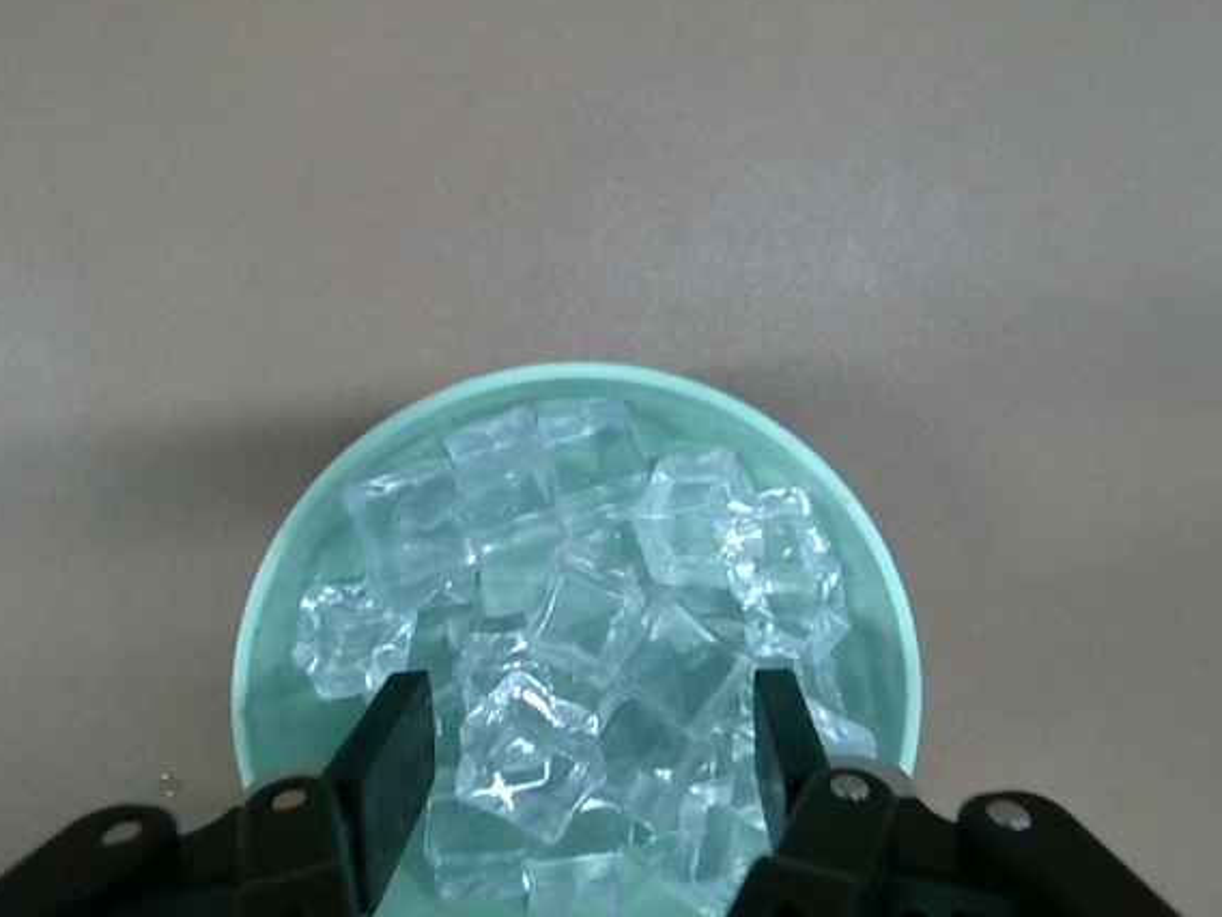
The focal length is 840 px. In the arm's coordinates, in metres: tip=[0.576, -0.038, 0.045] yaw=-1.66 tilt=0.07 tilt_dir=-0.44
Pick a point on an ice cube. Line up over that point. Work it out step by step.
Ice cube: at (676, 513)
Where the gripper would land: (593, 677)
Error right in the image ~ 0.018 m
Error up in the image ~ 0.036 m
Image right, in the arm's axes = (cos(yaw), sin(yaw)) = (cos(-1.66), sin(-1.66)) = (-0.089, -0.996)
Image up, in the arm's axes = (-sin(yaw), cos(yaw)) = (0.996, -0.089)
Move = error right * image right + error up * image up = 0.018 * (-0.089, -0.996) + 0.036 * (0.996, -0.089) = (0.034, -0.021) m
Target = tip + move = (0.576, -0.038) + (0.034, -0.021) = (0.610, -0.059) m
Length of the move = sqrt(0.034**2 + (-0.021)**2) = 0.040 m
Lined up to begin with (within 0.02 m)? 0.040 >= 0.02, so no
